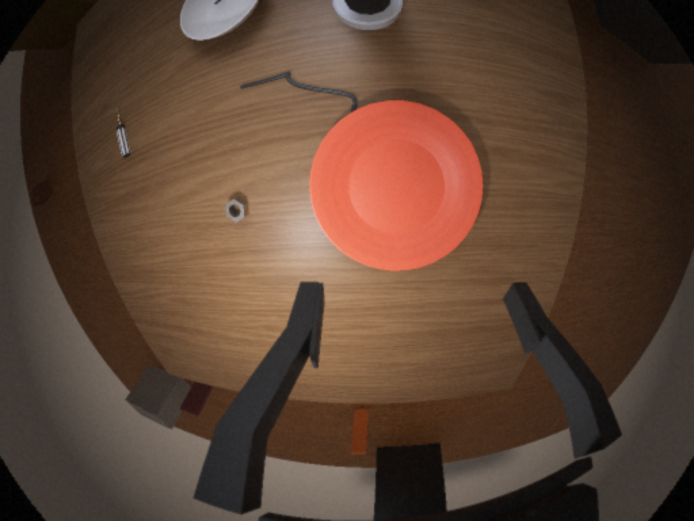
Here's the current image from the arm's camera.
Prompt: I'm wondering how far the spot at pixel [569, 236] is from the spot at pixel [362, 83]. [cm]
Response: Estimated: 43.0 cm.

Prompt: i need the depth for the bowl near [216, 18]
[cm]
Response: Its depth is about 20.6 cm.

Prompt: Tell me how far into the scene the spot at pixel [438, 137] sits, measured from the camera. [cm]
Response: Its depth is about 27.4 cm.

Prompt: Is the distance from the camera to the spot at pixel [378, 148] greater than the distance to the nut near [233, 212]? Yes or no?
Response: no

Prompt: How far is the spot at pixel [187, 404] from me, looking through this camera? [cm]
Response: Estimated at 182.9 cm.

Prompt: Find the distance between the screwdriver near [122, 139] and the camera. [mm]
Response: Looks like 287 mm.

